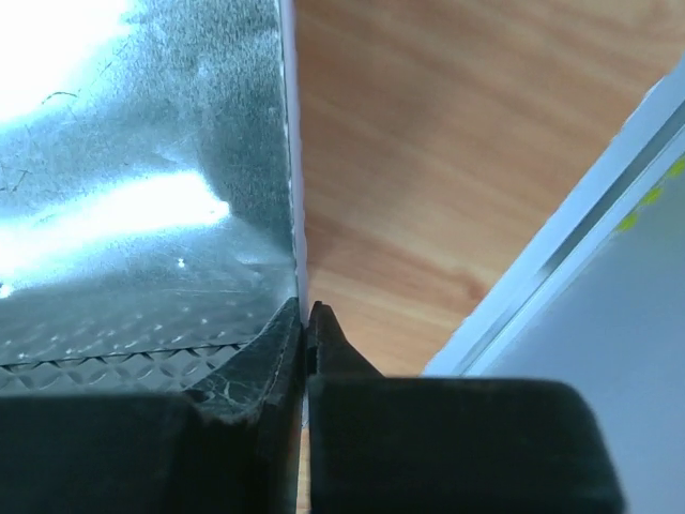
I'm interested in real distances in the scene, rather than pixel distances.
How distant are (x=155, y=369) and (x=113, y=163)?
81 millimetres

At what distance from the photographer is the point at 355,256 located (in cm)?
17.5

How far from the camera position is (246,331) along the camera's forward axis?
0.17 m

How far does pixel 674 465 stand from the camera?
0.645 feet

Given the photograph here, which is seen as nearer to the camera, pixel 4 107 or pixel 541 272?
pixel 4 107

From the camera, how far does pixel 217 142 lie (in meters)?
0.14

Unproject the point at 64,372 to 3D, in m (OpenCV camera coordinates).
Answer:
(-0.108, 0.045, 0.174)

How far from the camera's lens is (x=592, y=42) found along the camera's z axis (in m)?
0.14

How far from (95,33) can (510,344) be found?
0.23 meters

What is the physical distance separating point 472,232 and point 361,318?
57mm

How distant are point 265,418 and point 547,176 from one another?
146 mm

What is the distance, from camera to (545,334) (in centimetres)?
24.8

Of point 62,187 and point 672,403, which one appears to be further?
point 672,403

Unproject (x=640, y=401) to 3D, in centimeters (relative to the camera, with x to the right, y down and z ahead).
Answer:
(13.5, 6.5, 21.1)

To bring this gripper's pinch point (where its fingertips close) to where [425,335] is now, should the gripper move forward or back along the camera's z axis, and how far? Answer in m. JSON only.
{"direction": "forward", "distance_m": 0.058}

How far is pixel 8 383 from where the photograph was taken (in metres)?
0.17

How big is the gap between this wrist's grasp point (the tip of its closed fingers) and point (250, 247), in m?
0.03

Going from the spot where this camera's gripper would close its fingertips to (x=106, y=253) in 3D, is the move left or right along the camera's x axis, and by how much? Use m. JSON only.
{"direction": "left", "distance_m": 0.069}

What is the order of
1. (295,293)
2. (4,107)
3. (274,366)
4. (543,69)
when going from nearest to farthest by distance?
(274,366) < (4,107) < (543,69) < (295,293)

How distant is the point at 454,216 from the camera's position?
172mm

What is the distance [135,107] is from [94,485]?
0.403ft

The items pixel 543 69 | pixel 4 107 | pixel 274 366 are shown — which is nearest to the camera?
pixel 274 366

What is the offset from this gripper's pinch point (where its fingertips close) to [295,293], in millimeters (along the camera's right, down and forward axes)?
(-6, -3, 21)

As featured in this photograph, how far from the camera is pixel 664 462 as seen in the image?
20.0 centimetres

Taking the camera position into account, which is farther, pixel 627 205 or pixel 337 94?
pixel 627 205

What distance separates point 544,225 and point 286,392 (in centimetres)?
14.0

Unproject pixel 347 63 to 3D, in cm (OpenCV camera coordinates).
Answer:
(0.1, -5.7, 13.4)
